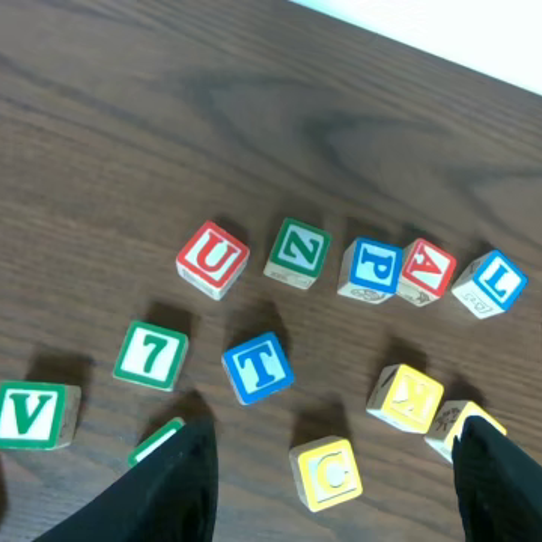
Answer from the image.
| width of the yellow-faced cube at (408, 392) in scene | 36 millimetres |
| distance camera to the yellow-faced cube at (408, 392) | 278 millimetres |
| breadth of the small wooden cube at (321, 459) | 32 millimetres |
